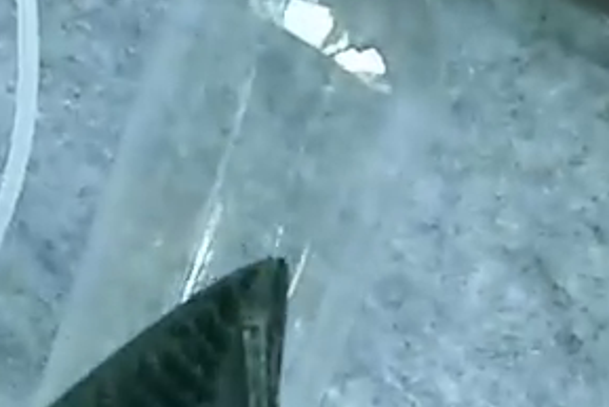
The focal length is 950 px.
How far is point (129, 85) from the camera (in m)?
0.16
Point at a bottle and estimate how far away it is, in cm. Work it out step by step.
Pixel: (293, 70)
Opposite edges: (125, 135), (359, 213)
Size in pixels = √((359 − 125)² + (213 − 135)²) = 247 px
Physical size ≈ 4.2 cm
Distance = focal length × physical size / size in pixels = 950 × 4.2 / 247 = 16.2 cm
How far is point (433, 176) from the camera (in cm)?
16.0
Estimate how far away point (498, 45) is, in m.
0.15
